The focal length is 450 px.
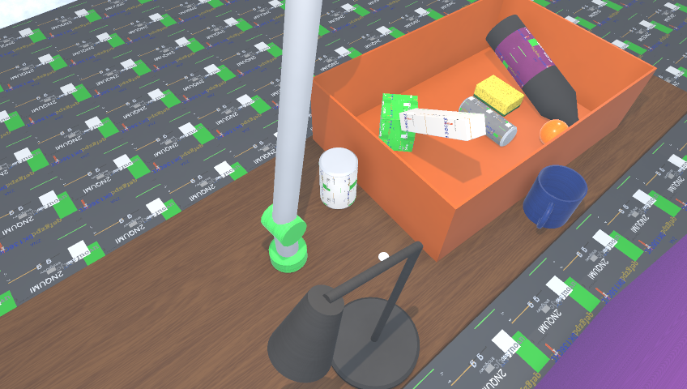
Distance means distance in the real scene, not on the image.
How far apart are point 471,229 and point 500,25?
52.8 centimetres

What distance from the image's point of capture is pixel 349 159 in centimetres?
85.5

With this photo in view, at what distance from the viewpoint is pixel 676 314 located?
69.1cm

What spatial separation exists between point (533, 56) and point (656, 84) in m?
0.40

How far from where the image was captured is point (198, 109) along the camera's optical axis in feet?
7.93

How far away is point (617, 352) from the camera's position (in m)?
0.84

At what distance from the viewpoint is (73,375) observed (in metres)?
0.71

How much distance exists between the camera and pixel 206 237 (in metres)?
0.87

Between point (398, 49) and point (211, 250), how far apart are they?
59.2 centimetres

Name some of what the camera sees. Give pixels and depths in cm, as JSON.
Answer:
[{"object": "box", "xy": [393, 121], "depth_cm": 94.7}, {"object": "bottle", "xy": [534, 70], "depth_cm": 103.9}, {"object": "can", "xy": [338, 177], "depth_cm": 83.6}]

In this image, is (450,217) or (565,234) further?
(565,234)

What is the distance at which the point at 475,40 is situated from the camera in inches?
46.99

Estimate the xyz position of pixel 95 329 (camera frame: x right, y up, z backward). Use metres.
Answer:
(-0.416, -0.226, -0.761)

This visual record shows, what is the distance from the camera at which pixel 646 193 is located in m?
2.12

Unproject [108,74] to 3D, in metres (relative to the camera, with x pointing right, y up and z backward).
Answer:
(-1.334, 0.679, -2.579)

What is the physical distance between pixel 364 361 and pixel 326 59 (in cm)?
225.4

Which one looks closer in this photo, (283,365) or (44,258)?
(283,365)

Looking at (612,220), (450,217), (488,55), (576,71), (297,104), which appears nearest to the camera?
(297,104)
